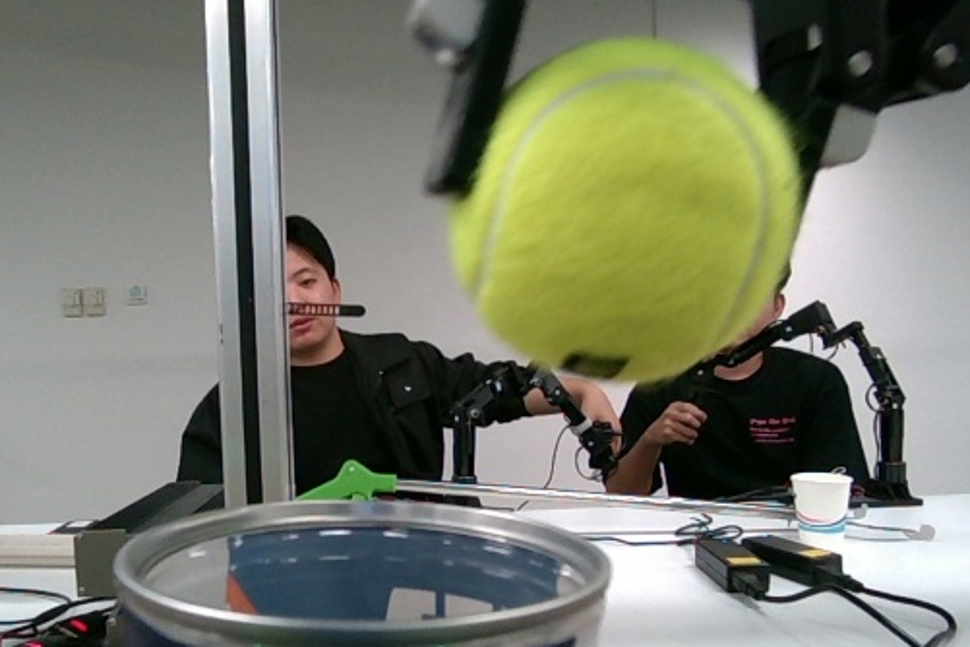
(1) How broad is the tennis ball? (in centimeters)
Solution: approx. 9.7 centimetres
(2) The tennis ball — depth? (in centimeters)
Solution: approx. 21.4 centimetres
